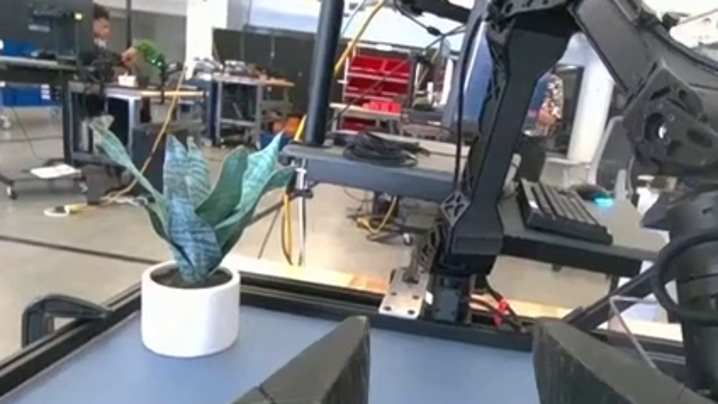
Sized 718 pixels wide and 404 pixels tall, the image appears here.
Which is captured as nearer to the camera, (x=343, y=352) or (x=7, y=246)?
(x=343, y=352)

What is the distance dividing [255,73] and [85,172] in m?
1.853

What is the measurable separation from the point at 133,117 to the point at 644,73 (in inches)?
174.50

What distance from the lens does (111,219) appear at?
3.795m

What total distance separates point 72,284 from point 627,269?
8.520 feet

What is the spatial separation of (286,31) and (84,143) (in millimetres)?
2086

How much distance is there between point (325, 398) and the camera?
70 mm

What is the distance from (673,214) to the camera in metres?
0.323

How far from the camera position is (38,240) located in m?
3.283

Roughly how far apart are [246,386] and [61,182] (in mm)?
4331

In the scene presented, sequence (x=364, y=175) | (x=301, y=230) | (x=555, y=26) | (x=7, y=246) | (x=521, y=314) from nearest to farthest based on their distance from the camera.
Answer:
(x=555, y=26)
(x=521, y=314)
(x=364, y=175)
(x=301, y=230)
(x=7, y=246)

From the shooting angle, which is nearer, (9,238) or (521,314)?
(521,314)

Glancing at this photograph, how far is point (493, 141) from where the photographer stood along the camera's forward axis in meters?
0.599

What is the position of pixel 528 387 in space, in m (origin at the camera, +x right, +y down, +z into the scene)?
(0.180, 0.196, 0.555)

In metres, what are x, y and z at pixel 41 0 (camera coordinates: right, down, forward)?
(-2.169, -1.372, 4.054)

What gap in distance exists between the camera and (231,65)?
5437 millimetres

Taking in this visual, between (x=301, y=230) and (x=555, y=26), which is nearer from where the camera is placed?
(x=555, y=26)

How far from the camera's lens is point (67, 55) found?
4.192m

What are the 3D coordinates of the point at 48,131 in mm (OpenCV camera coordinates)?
(-2600, -580, 4880)

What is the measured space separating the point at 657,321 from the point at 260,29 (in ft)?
17.006

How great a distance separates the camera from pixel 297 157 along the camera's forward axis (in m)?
1.122

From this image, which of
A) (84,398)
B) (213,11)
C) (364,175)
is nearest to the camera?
(84,398)

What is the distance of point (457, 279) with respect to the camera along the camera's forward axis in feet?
2.198
